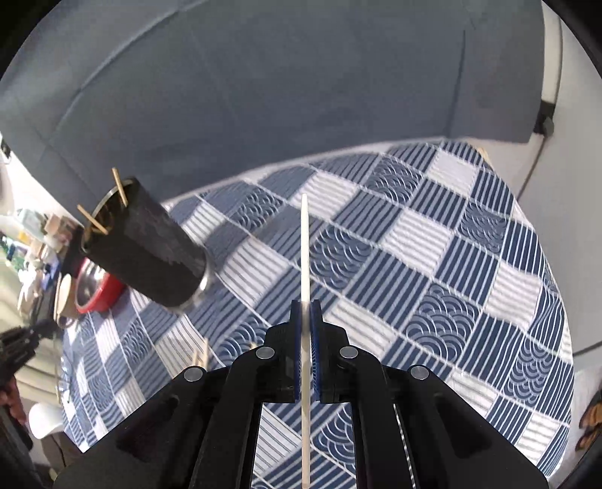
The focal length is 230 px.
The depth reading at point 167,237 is 229 millimetres.
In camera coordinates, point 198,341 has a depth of 260 millimetres.
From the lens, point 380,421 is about 46 millimetres away.
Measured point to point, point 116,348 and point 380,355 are 416 millimetres apart.
